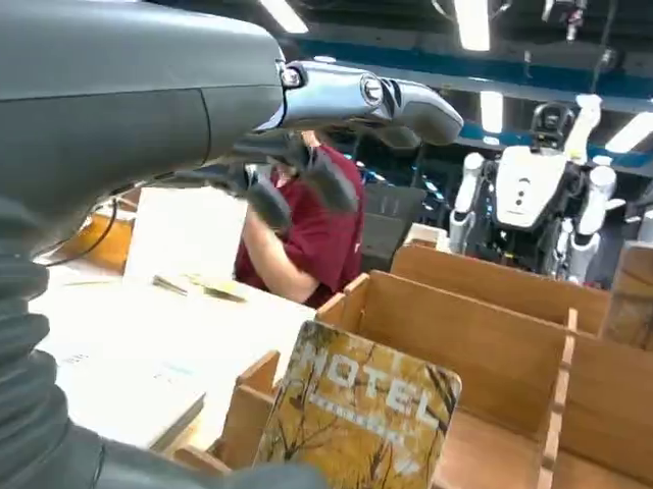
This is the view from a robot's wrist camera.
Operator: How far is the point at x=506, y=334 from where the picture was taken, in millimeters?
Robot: roughly 193 mm
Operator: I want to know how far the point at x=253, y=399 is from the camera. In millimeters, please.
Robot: roughly 152 mm
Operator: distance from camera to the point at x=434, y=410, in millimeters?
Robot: roughly 122 mm
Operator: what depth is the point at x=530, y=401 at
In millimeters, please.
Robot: roughly 190 mm
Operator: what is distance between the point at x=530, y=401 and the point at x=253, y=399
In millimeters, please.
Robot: roughly 121 mm
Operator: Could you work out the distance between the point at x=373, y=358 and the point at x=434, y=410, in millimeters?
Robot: roughly 23 mm
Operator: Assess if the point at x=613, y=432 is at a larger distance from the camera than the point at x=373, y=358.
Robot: yep
